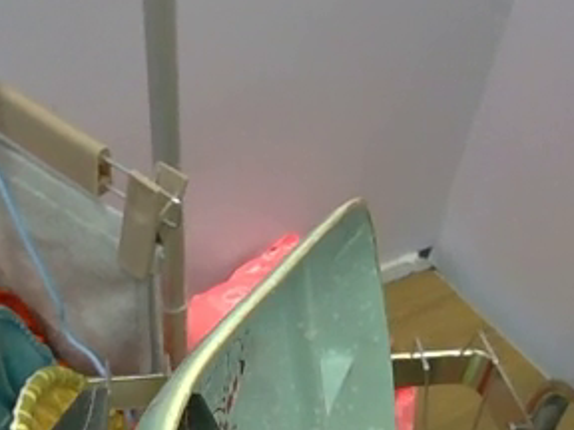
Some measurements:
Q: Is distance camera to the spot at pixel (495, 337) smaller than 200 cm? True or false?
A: True
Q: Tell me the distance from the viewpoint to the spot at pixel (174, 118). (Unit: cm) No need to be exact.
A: Maybe 52 cm.
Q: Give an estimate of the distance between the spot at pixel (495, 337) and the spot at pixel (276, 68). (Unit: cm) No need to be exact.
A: Approximately 46 cm.
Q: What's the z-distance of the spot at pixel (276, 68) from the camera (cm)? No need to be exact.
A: Close to 82 cm.
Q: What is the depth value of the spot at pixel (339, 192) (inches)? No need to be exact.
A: The depth is 39 in.
